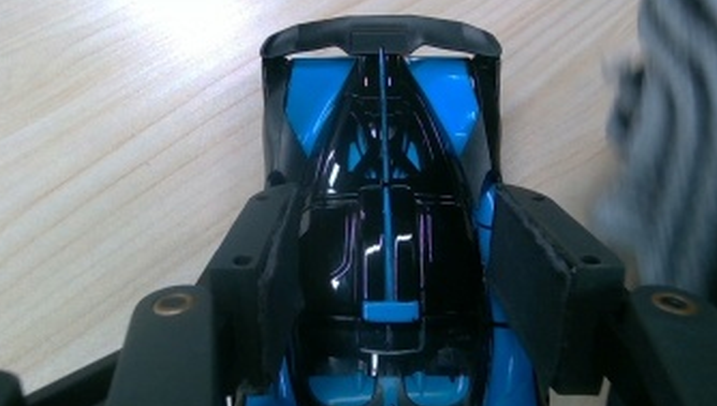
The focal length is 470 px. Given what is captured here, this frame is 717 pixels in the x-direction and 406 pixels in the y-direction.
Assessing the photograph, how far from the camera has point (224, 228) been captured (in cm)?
14.0

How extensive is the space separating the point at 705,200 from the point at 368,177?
4.22 inches

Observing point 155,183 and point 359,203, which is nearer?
point 359,203

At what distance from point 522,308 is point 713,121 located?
0.385ft

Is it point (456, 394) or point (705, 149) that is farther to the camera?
point (705, 149)

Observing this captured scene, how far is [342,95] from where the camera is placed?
113mm

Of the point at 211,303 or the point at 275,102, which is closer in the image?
the point at 211,303

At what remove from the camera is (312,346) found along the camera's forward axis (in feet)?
0.285

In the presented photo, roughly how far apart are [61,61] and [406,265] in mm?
160

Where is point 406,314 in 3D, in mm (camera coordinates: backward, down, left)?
(-84, 20, -9)

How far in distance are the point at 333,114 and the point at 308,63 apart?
0.019 meters

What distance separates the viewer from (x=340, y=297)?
0.285 feet

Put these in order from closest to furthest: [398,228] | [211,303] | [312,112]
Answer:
[211,303]
[398,228]
[312,112]

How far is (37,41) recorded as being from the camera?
6.88 inches

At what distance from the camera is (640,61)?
175mm

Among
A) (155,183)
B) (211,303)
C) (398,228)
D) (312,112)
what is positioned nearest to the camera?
(211,303)

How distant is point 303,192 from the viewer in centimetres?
9.8

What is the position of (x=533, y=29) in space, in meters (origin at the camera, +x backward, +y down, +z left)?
(-0.183, -0.069, -0.069)

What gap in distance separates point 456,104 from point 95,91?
12.9 centimetres

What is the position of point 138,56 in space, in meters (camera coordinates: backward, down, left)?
(-0.172, -0.055, 0.083)

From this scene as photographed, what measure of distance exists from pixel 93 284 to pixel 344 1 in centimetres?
13.9

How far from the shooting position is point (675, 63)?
16.7cm

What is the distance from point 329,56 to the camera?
12.2 centimetres
